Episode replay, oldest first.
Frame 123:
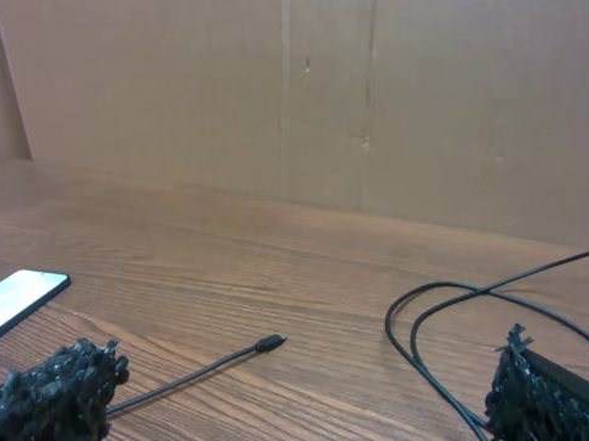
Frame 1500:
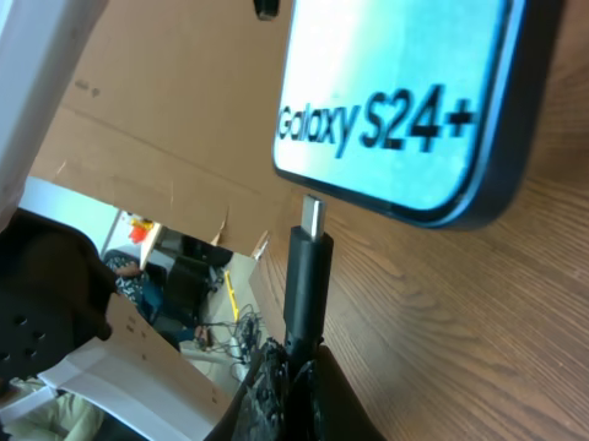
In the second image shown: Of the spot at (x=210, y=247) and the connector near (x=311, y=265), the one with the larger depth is the spot at (x=210, y=247).
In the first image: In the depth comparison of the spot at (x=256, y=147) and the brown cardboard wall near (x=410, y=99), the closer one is the brown cardboard wall near (x=410, y=99).
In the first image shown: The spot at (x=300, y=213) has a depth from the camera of 65.7 cm.
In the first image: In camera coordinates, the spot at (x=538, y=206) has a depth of 54.4 cm.
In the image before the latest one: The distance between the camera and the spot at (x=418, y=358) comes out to 35.2 cm.
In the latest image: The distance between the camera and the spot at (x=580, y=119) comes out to 36.3 cm.
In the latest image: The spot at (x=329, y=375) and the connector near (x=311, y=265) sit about 2.2 cm from each other.
